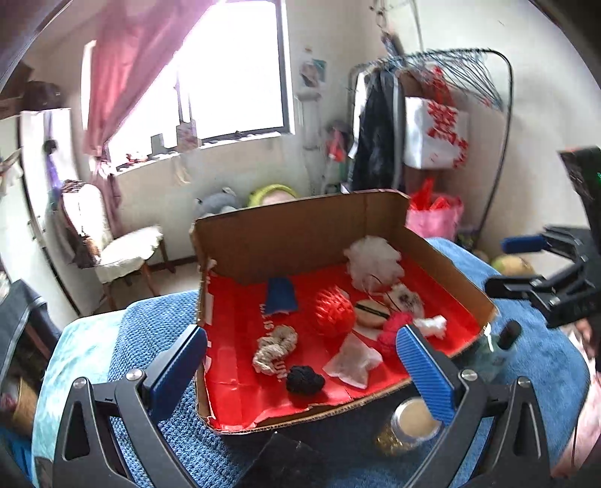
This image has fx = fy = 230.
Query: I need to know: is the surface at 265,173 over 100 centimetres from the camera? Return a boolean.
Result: True
